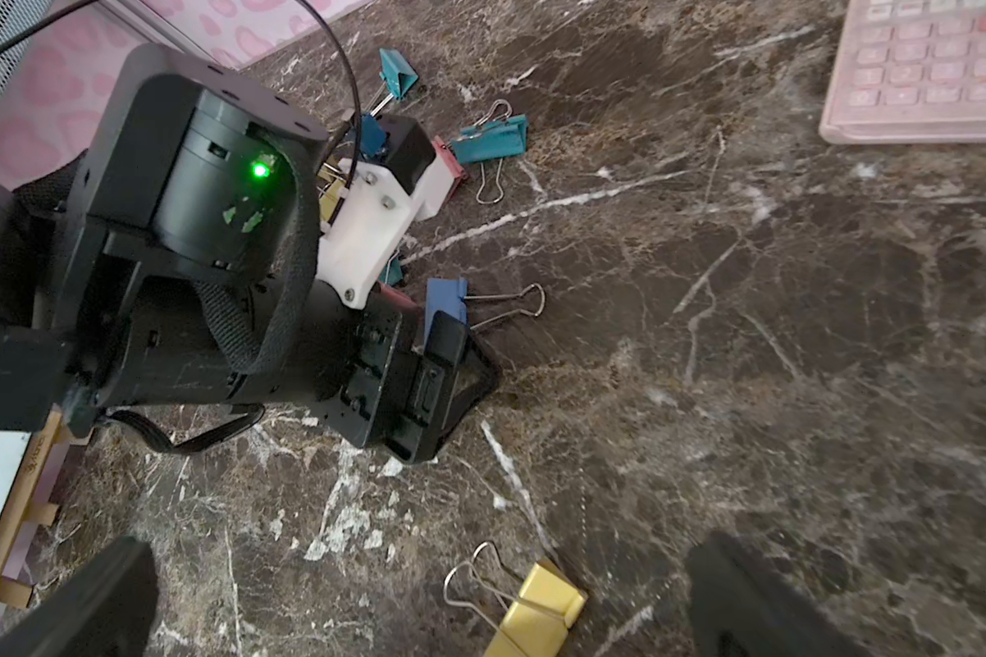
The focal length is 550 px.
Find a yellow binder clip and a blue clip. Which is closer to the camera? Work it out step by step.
Yellow binder clip: at (545, 606), depth ≈ 25.0 cm
Blue clip: at (491, 141), depth ≈ 38.4 cm
Comparison: 25.0 < 38.4
Closer to the camera: yellow binder clip
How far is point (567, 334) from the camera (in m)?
0.311
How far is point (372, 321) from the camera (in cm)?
26.0
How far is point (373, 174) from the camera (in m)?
0.278
